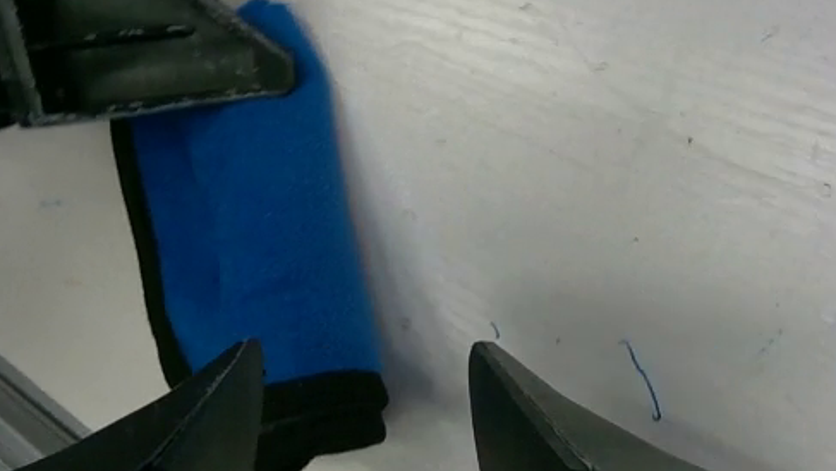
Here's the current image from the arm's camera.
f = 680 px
[request] Going 0.13 meters along the direction the fingers point: short of the blue towel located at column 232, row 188 still?
A) No
B) Yes
[reply] A
[request] does the gripper need to shift right to line up with the blue towel
A) Yes
B) No
[reply] B
